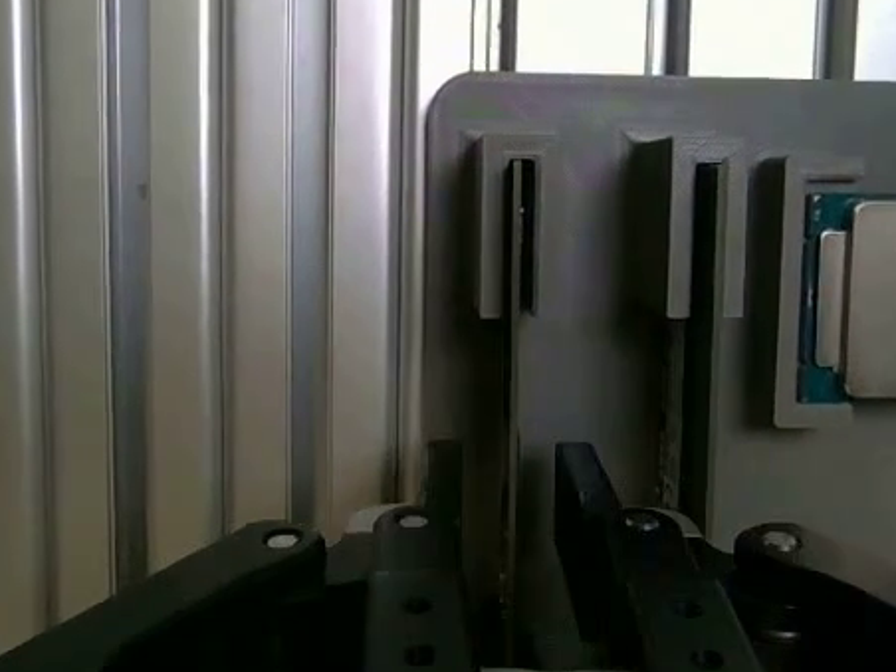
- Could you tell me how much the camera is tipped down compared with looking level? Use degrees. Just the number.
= 81
